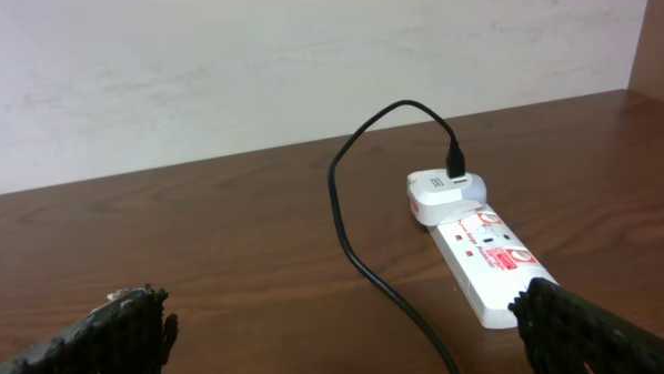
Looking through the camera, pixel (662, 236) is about 33 cm away.
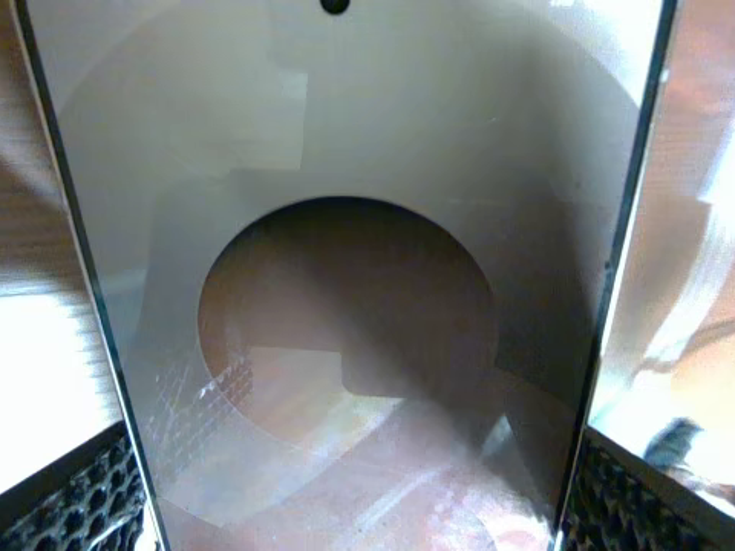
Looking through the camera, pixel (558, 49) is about 6 cm away.
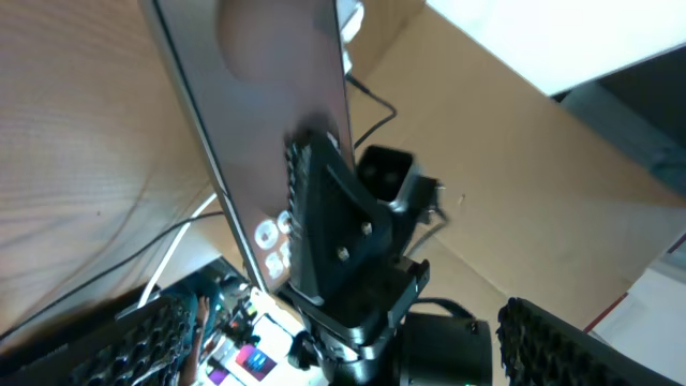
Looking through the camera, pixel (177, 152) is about 36 cm away.
